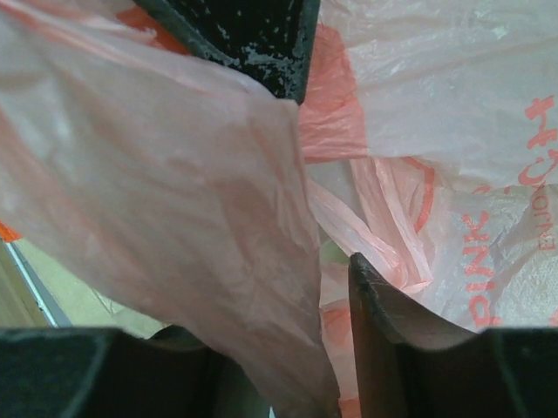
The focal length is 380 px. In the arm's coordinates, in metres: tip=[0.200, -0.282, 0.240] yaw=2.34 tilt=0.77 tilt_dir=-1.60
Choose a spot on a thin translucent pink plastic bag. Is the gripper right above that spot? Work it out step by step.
Thin translucent pink plastic bag: pixel (121, 147)
Going straight down, the gripper lands at: (350, 232)
Offset right in the picture ~ 0.015 m (as if seen from straight overhead; perspective puts the point's pixel left of the landing spot)
Offset up in the picture ~ 0.058 m
Picture right, in the arm's axes = (cos(yaw), sin(yaw)) = (cos(2.34), sin(2.34)) = (-0.696, 0.718)
Picture up, in the arm's axes = (-sin(yaw), cos(yaw)) = (-0.718, -0.696)
Move = offset right * picture right + offset up * picture up = 0.015 * (-0.696, 0.718) + 0.058 * (-0.718, -0.696) = (-0.052, -0.030) m
Target = tip + move = (0.200, -0.282) + (-0.052, -0.030) = (0.148, -0.312) m
Length of the move = sqrt((-0.052)**2 + (-0.030)**2) = 0.060 m
Lined up (within 0.02 m)? 0.060 >= 0.02, so no
